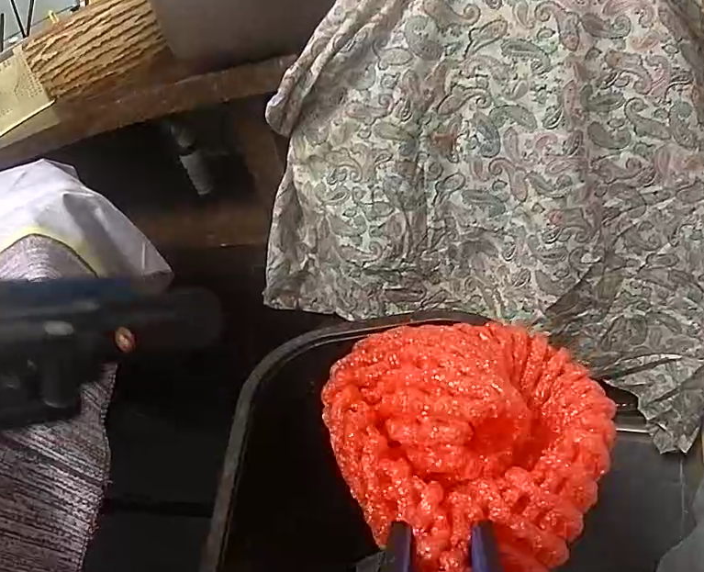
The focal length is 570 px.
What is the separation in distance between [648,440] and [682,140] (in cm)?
52.4

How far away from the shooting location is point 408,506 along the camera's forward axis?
0.363 ft

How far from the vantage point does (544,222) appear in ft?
1.833

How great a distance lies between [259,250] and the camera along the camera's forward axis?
2.647 feet

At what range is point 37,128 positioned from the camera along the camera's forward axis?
77.5cm

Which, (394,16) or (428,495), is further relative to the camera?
(394,16)

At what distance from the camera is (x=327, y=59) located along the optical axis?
542 mm

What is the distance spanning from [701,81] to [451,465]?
52.2cm

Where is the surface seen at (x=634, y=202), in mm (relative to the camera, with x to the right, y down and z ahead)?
(286, -97, 532)

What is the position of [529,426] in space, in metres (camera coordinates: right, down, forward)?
(0.039, 0.030, 0.117)

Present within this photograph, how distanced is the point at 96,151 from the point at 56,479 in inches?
33.59

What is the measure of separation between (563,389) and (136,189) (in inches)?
42.40

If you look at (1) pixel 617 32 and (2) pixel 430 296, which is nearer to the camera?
(1) pixel 617 32

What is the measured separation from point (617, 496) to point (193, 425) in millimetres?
726

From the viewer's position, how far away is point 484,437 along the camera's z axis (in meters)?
0.114

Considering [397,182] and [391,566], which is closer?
[391,566]

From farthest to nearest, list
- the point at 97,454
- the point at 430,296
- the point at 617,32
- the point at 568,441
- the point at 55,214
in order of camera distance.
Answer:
the point at 430,296 > the point at 617,32 > the point at 55,214 > the point at 97,454 > the point at 568,441

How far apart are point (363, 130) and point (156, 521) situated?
673mm

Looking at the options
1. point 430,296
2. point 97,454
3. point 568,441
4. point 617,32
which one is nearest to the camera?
point 568,441

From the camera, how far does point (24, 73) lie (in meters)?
0.899

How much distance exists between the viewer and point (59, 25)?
2.161 ft

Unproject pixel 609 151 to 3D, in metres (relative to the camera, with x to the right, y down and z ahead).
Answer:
(0.247, -0.143, 0.512)

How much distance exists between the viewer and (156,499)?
859 mm
